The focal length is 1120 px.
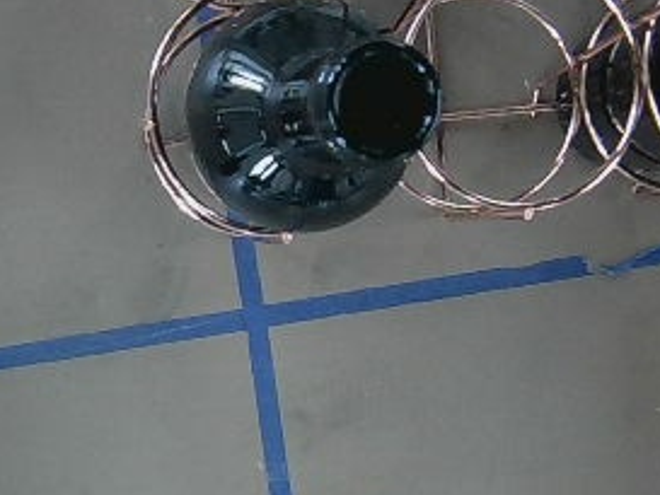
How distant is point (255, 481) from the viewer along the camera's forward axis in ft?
1.622

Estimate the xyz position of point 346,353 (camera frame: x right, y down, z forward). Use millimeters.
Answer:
(8, 48, 501)

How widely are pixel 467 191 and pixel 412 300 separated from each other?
0.055 metres

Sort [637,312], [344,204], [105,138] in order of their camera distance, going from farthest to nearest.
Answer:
1. [637,312]
2. [105,138]
3. [344,204]

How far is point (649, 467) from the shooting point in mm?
524

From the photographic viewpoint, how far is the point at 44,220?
47.9 centimetres

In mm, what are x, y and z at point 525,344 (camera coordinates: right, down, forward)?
(88, 44, 514)

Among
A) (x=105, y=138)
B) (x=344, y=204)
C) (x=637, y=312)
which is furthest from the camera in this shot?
(x=637, y=312)

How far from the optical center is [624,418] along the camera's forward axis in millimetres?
522

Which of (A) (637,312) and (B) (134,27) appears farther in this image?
(A) (637,312)

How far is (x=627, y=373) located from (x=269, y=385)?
0.539ft

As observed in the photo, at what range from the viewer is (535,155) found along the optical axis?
0.515m

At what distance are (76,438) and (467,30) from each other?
0.816 feet

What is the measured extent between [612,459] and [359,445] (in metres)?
0.118

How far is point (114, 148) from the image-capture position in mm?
484

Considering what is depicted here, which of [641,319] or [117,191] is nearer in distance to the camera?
[117,191]

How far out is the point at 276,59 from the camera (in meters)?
0.327

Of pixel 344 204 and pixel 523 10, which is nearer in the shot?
pixel 344 204

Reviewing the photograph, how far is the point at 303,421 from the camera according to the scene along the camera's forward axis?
0.498 meters

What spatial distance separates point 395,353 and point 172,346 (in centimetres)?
10.0

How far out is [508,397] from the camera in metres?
0.513

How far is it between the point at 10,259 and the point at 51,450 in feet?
0.282

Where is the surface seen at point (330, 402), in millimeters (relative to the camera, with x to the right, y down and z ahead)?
(0, 69, 500)
